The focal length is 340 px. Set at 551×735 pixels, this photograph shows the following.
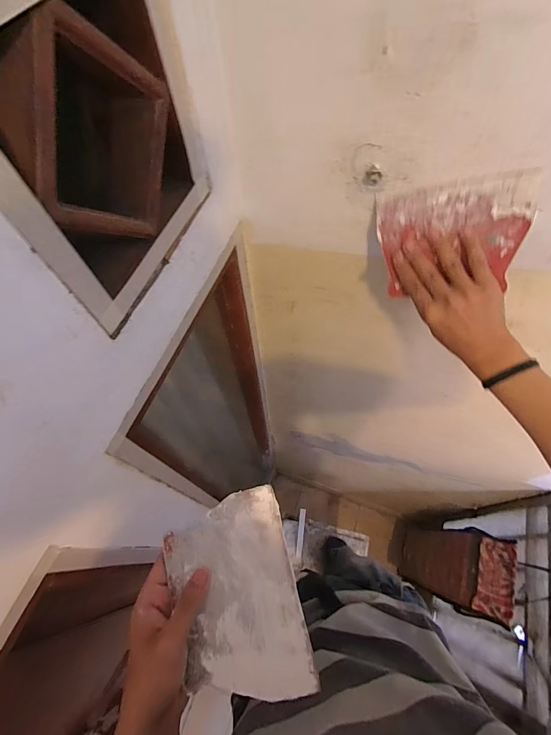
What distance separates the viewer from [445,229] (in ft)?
1.39

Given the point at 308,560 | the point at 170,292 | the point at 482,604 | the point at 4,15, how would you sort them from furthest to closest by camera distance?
1. the point at 308,560
2. the point at 482,604
3. the point at 170,292
4. the point at 4,15

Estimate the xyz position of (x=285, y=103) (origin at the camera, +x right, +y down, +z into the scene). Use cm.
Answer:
(1.2, -31.3, 40.4)

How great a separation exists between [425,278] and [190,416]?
83.5 cm

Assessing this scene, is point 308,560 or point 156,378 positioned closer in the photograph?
point 156,378

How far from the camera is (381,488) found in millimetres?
1927

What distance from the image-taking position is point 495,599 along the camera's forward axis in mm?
1121

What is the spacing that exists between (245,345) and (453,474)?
1.01 metres

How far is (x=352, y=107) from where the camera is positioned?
1.244 ft

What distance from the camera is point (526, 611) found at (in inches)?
40.32

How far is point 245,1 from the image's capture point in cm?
33.4

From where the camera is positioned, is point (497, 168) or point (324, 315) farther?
point (324, 315)

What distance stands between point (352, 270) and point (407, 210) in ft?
0.49

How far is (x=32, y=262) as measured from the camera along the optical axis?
0.24m

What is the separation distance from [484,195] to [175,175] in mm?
351

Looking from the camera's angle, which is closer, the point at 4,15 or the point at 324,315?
the point at 4,15

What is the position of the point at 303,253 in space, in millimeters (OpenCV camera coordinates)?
(47, -194, 579)

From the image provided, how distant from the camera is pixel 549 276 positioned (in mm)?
461

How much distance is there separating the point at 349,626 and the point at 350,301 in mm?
500

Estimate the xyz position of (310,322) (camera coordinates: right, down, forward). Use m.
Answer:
(0.077, -0.100, 0.758)

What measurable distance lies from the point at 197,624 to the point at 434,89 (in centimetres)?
57.7

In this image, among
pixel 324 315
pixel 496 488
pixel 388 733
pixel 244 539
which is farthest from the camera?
pixel 496 488

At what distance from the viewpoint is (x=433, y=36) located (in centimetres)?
30.8
